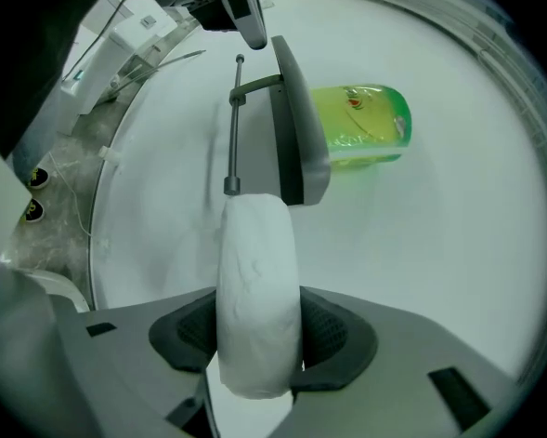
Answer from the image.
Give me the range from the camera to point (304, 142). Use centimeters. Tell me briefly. The camera is separated from point (304, 142) by 9.7 centimeters.
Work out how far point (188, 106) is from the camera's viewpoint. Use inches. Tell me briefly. In this image, the depth of point (188, 106) is roughly 11.5 inches.
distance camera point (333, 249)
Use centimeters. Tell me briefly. Measured from the camera, point (333, 249) is 16.7 centimeters away.
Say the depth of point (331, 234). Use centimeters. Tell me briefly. The distance from the camera to point (331, 234) is 17.1 centimeters.
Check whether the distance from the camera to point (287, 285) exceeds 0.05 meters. Yes.
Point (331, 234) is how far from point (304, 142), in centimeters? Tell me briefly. The estimated distance from point (331, 234) to point (304, 142) is 11.8 centimeters.
